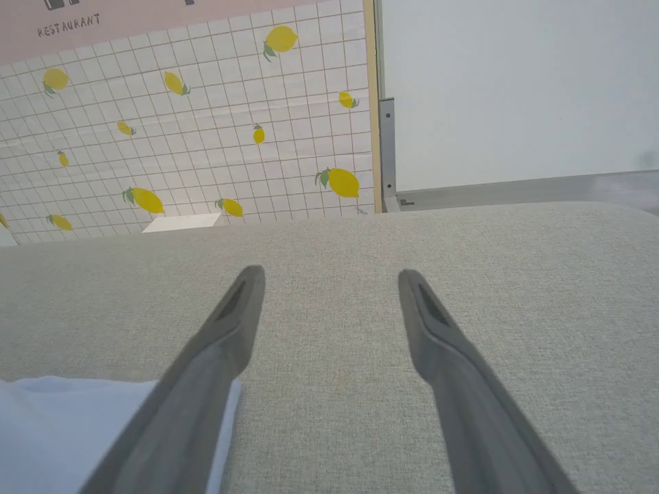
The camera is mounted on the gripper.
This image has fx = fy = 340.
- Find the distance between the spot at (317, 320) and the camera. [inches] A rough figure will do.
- Looks like 11 inches.
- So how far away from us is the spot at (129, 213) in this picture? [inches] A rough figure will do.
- I'd say 41 inches.
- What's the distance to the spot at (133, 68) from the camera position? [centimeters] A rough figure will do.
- Depth: 80 centimeters.
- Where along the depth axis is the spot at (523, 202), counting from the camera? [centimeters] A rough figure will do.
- The depth is 112 centimeters.
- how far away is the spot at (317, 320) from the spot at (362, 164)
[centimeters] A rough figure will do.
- The distance is about 68 centimeters.
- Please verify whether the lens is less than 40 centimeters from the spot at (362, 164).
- no
